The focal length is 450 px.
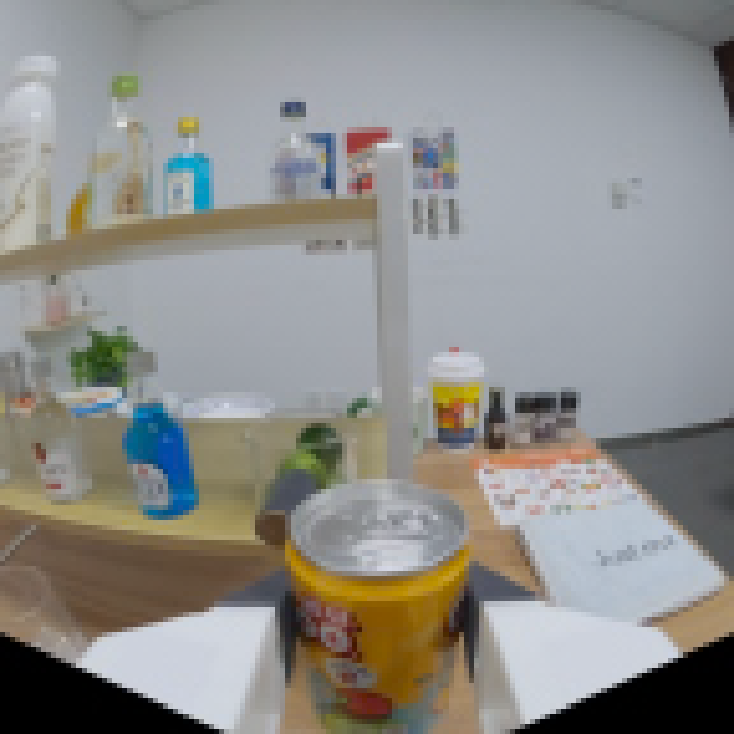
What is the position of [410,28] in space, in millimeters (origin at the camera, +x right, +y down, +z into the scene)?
(213, -1651, 1699)

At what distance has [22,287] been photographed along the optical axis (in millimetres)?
1211

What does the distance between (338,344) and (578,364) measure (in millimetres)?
1210

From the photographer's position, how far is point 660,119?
1.761m

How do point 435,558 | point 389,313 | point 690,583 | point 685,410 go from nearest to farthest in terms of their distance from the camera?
point 435,558, point 389,313, point 690,583, point 685,410

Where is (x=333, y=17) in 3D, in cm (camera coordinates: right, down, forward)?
(-16.5, -171.8, 168.7)

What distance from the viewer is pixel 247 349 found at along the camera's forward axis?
2.080 meters

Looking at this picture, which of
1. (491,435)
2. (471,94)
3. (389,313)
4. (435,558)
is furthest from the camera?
(471,94)

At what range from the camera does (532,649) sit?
6.9 cm

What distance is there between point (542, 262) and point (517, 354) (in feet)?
1.517

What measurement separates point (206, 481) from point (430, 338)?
1833 millimetres

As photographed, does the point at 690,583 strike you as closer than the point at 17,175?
No

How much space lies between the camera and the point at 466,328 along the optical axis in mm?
2050

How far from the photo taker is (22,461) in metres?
0.300

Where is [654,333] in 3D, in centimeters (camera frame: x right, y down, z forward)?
(156.1, -16.5, 205.0)

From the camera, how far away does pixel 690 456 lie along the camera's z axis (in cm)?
196.7

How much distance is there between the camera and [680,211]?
188.4cm

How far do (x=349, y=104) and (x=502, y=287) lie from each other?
1126 mm

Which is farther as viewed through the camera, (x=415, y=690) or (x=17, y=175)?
(x=17, y=175)

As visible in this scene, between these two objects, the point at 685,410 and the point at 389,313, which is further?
the point at 685,410

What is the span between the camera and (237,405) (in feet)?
2.283

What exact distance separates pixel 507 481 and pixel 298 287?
160.7 cm

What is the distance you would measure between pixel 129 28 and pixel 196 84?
611 mm
